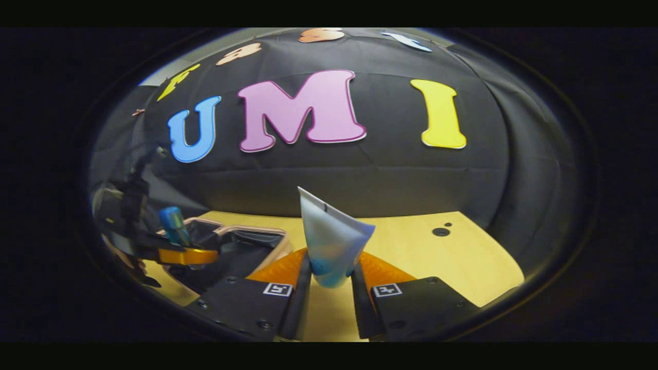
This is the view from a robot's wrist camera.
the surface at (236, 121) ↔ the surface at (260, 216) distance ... 41.0 centimetres
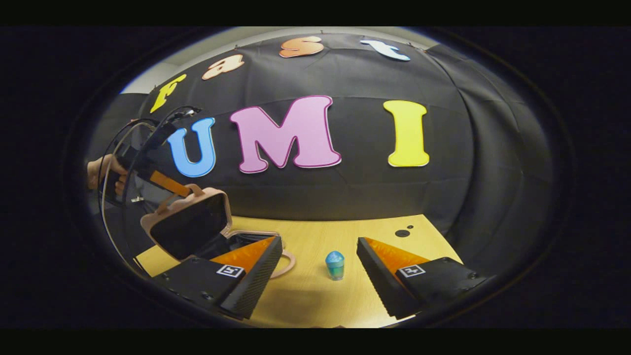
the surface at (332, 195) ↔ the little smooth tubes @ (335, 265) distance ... 31.5 centimetres
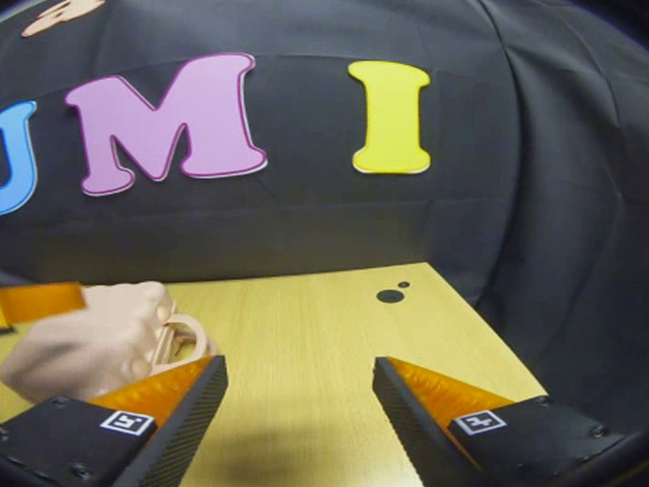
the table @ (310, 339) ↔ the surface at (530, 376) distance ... 38.4 centimetres
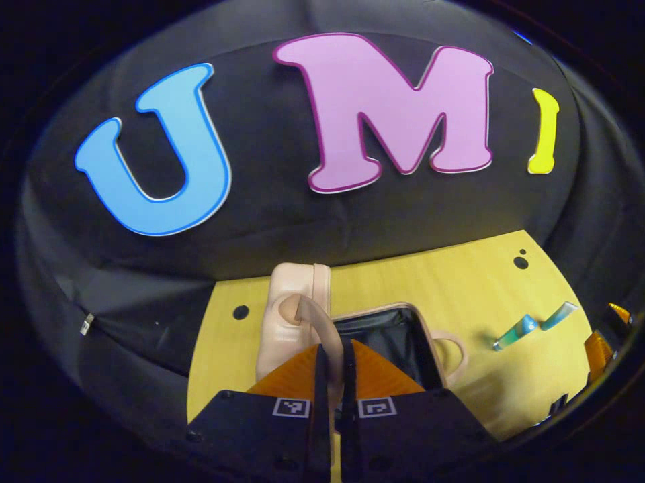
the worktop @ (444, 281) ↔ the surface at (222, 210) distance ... 59.0 centimetres
